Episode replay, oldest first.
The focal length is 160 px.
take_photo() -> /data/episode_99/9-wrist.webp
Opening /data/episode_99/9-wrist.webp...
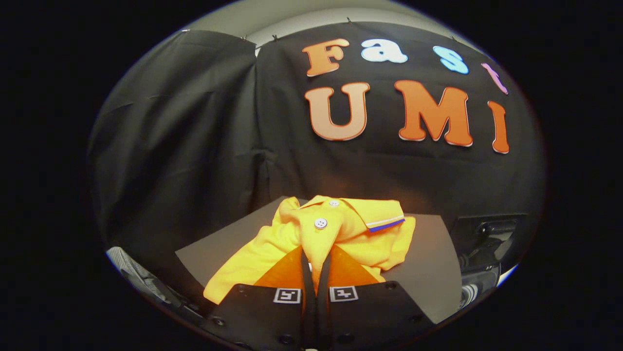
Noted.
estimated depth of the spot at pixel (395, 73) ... 49 centimeters.
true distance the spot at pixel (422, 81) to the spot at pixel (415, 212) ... 70 centimeters.
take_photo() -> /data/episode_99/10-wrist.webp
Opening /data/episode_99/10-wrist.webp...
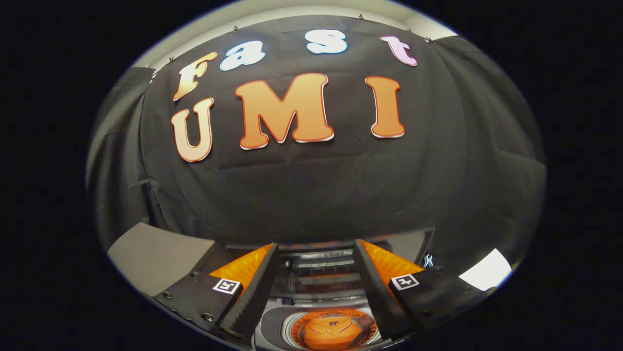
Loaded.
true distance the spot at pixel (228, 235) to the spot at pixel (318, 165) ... 62 centimeters.
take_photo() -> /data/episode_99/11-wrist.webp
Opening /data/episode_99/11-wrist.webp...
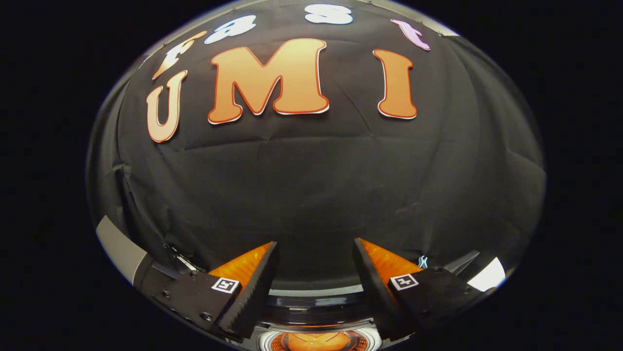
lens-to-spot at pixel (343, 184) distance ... 49 centimeters.
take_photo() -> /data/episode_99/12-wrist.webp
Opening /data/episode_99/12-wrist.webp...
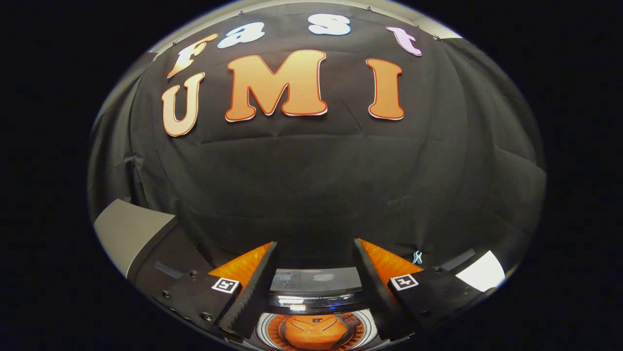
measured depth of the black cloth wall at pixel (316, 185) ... 58 centimeters.
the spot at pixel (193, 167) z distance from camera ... 53 centimeters.
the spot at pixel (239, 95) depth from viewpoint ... 46 centimeters.
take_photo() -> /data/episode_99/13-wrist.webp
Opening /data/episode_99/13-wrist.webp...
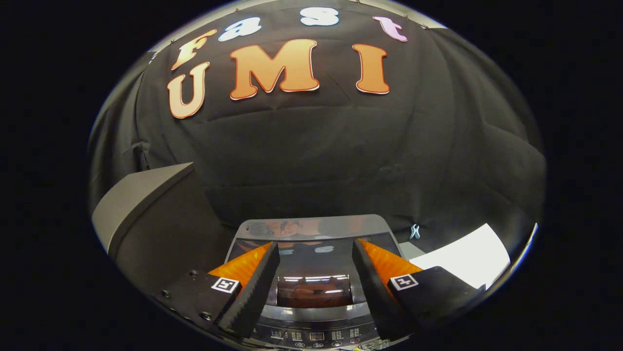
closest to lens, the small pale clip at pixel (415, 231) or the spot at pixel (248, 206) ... The spot at pixel (248, 206).
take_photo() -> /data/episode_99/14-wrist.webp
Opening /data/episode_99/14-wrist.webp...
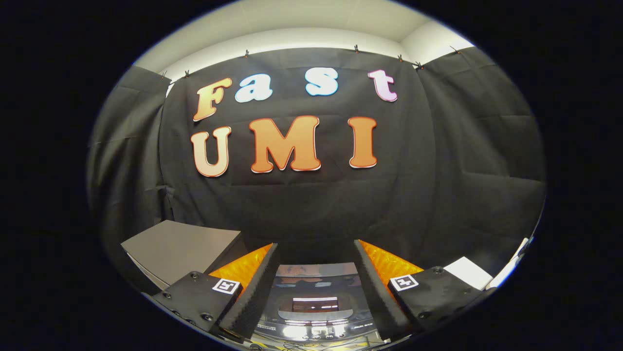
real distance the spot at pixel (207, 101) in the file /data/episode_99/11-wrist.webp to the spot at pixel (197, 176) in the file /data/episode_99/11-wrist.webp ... 31 centimeters.
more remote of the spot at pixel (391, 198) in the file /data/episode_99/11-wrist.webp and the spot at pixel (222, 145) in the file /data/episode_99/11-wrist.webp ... The spot at pixel (391, 198) in the file /data/episode_99/11-wrist.webp.
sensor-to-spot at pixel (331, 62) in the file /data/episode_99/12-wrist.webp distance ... 43 centimeters.
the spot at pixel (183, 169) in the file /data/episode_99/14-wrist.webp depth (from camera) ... 76 centimeters.
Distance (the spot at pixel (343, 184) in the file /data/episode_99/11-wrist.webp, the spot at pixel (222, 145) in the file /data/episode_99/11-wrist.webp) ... 41 centimeters.
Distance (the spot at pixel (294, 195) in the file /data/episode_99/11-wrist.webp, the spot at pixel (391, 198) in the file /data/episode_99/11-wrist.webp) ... 34 centimeters.
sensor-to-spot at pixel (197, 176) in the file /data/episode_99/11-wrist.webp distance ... 45 centimeters.
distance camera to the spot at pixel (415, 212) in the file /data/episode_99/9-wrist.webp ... 59 centimeters.
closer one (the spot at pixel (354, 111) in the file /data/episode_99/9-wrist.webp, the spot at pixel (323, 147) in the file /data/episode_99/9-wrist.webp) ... The spot at pixel (354, 111) in the file /data/episode_99/9-wrist.webp.
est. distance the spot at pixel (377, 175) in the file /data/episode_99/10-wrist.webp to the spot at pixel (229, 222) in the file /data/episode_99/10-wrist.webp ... 73 centimeters.
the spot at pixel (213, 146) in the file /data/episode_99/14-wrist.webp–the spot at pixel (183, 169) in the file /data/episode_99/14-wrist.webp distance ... 32 centimeters.
